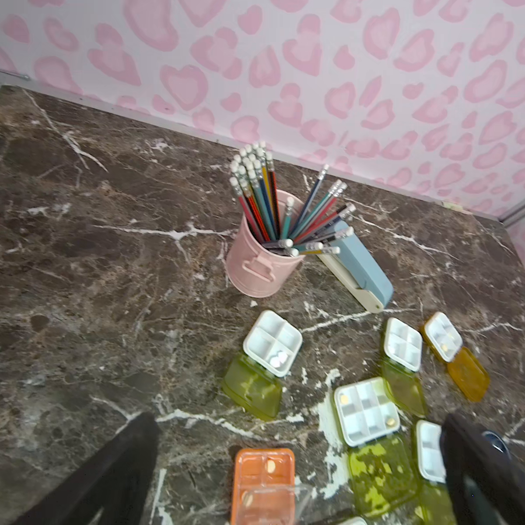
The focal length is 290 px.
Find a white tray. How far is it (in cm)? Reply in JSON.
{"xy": [274, 340], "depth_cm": 38.8}
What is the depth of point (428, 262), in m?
0.622
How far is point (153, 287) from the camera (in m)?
0.375
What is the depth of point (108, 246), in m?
0.376
